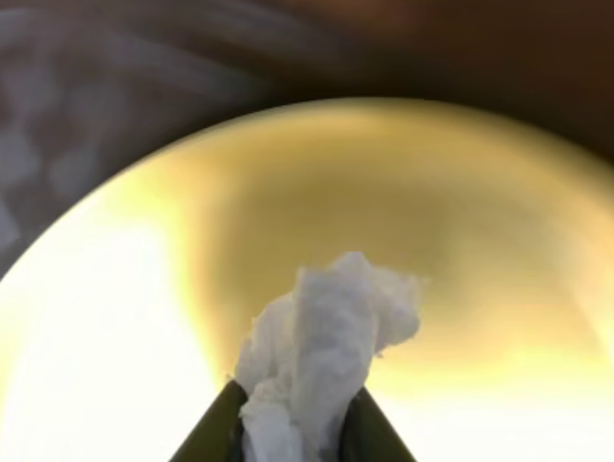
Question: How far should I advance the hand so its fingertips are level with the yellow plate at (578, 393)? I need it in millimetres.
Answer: 27

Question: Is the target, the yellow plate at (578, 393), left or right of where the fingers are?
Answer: right

